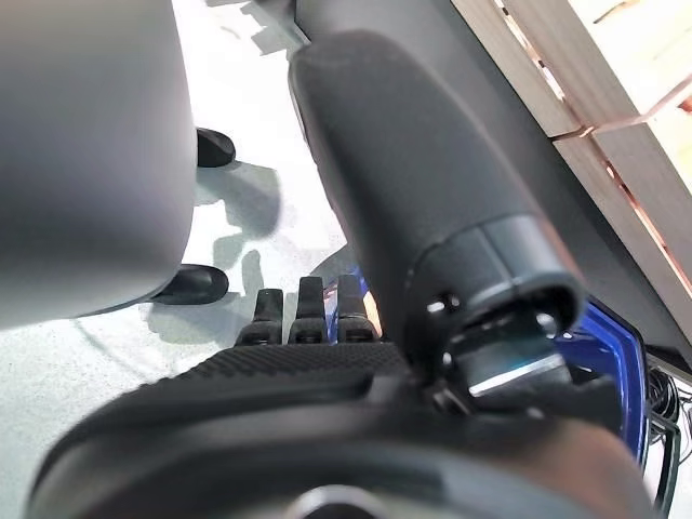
In camera coordinates, the point at x=347, y=76 has a depth of 7.7 centimetres.
The camera's distance to the point at x=374, y=217 comes out to 6.4 centimetres.
The point at x=621, y=253 sits 41.8 centimetres from the camera.
The camera is separated from the point at x=442, y=162 by 6.0 centimetres.
